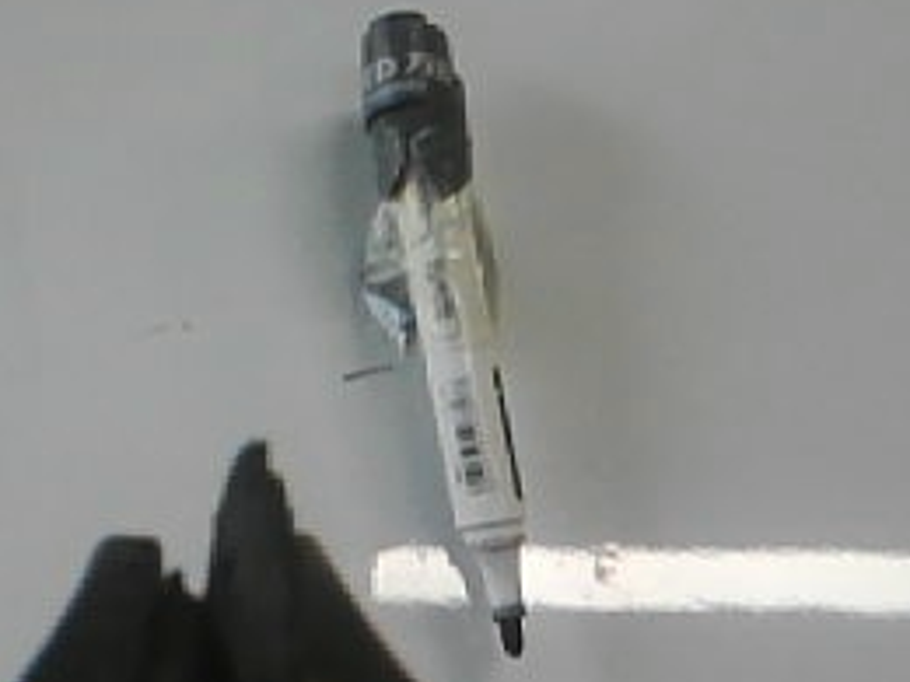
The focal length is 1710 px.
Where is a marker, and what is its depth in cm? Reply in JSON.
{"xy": [453, 327], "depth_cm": 36.0}
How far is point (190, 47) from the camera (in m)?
0.402
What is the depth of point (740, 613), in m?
0.367
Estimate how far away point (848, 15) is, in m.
0.401
